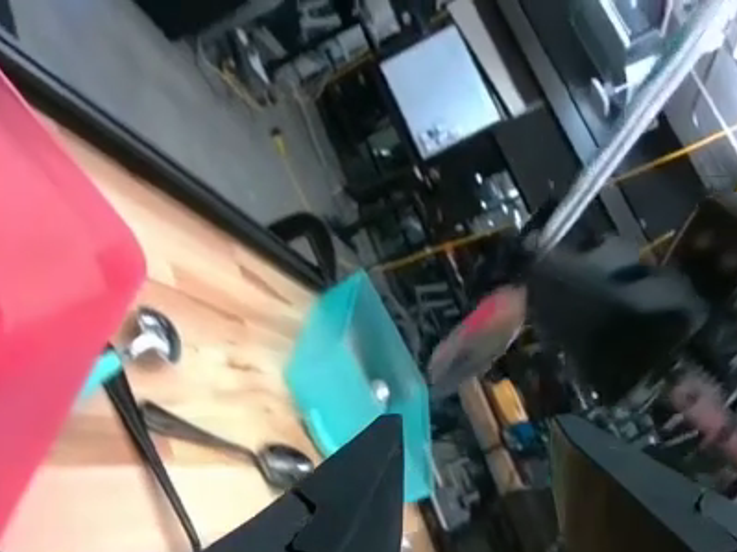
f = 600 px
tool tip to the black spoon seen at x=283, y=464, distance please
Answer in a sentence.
It's 35.7 centimeters.
